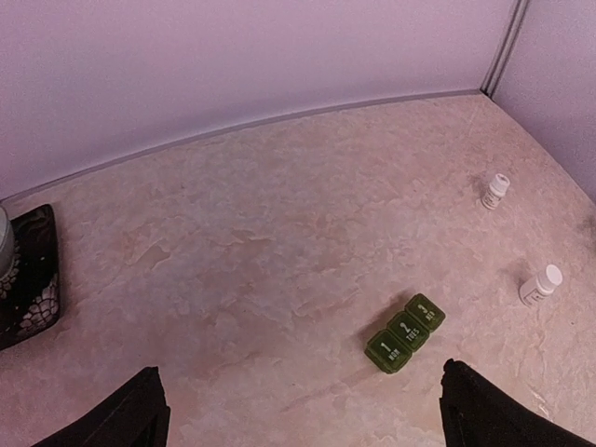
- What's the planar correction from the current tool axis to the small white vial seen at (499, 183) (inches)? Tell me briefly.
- It's 11.4in right and 1.7in down in the gripper's frame.
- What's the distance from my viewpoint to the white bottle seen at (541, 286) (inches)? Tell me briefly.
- Around 12.5in.
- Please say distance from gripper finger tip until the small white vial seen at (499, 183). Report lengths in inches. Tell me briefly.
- roughly 17.5in
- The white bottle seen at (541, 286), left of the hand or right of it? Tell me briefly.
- Easy: right.
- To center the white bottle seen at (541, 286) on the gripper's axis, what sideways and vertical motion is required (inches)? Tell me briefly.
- Move the gripper 11.5in right and 4.7in down.
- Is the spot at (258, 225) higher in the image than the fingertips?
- Yes.
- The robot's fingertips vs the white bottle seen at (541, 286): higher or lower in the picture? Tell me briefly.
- In the picture, the robot's fingertips appear lower than the white bottle seen at (541, 286).
